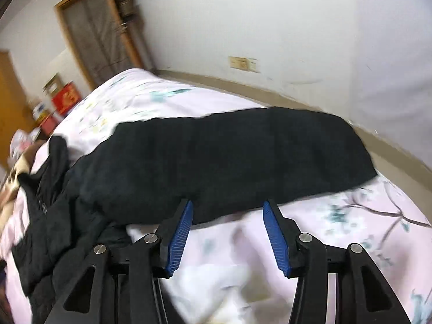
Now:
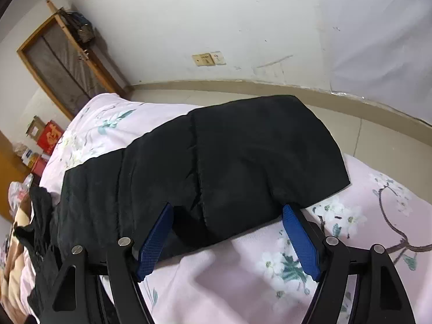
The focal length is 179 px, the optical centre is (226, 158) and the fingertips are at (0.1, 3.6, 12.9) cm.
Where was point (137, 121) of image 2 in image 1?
[198, 99]
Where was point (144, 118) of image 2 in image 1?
[206, 99]
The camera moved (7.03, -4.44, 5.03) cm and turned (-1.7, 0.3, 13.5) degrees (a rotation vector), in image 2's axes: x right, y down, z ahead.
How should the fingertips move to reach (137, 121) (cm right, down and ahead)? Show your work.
Same point in image 1: (198, 99)
Lens distortion: too large to triangulate
Depth by eye ~ 27.4 cm
Right of the camera ~ -15.1 cm
Down from the camera ~ -6.4 cm
From the fingertips = (right, down, depth) - fingertips = (-15.1, -6.4, 27.4) - (0.1, 3.6, 12.9) = (-15.2, -10.0, 14.5) cm
Would closing now pinch that exact spot? no
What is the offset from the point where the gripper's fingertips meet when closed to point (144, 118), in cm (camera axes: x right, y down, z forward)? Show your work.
Same point in image 1: (206, 99)
Lens distortion: too large to triangulate
Depth by eye ~ 27.4 cm
Right of the camera ~ -13.8 cm
Down from the camera ~ -6.7 cm
From the fingertips = (right, down, depth) - fingertips = (-13.8, -6.7, 27.4) - (0.1, 3.6, 12.9) = (-13.9, -10.3, 14.5) cm
Would closing now pinch that exact spot? no
